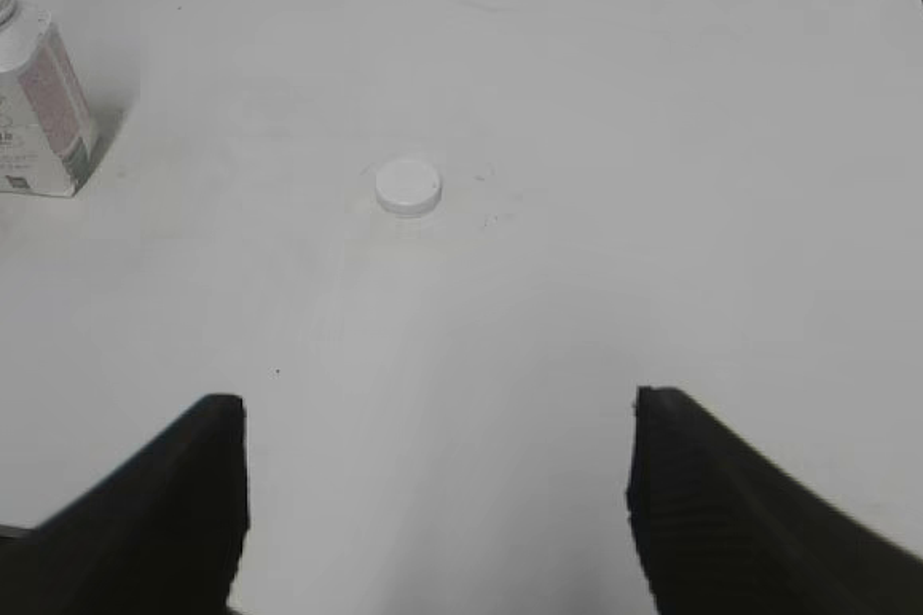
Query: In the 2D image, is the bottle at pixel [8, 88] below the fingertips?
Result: no
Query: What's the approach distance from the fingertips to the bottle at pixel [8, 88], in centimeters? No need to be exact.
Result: approximately 31 cm
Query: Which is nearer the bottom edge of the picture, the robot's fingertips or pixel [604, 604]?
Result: pixel [604, 604]
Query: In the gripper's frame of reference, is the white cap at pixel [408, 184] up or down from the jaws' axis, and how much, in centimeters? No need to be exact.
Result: down: 6 cm
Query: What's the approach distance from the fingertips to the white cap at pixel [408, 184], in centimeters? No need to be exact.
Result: approximately 35 cm
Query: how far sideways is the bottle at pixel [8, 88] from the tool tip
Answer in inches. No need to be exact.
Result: left: 8 in
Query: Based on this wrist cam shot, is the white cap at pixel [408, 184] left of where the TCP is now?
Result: yes
